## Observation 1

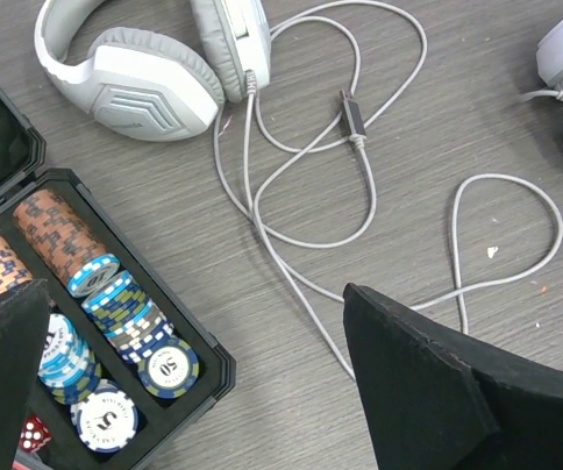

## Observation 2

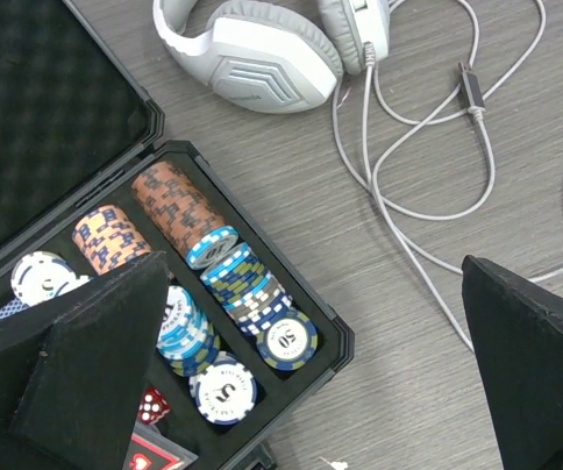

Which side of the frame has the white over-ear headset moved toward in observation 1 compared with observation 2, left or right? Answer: left
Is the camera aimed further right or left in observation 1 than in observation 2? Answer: right
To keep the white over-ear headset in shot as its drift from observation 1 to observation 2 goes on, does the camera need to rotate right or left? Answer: right
